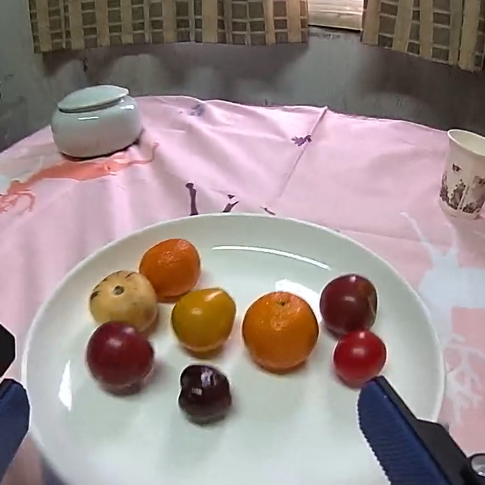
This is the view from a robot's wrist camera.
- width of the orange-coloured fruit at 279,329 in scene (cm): 4.4
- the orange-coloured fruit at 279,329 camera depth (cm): 22.3
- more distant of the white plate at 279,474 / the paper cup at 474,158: paper cup
